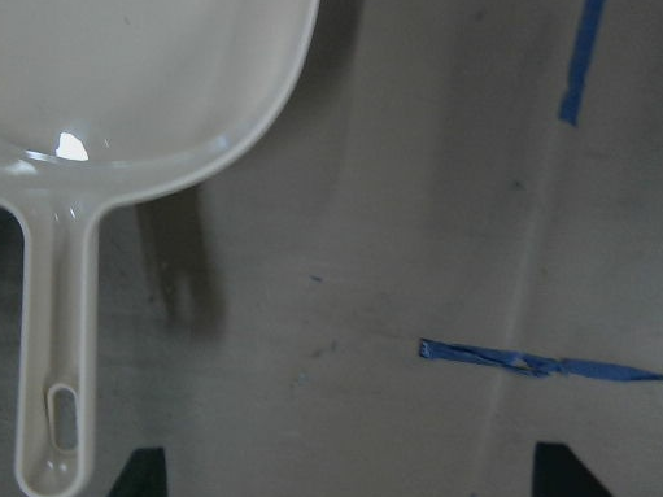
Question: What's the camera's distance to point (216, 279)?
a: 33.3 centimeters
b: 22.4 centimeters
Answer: a

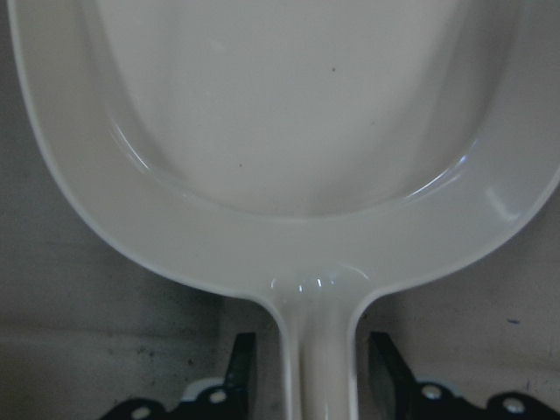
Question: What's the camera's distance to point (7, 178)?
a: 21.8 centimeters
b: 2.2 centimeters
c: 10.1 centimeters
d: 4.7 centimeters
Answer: a

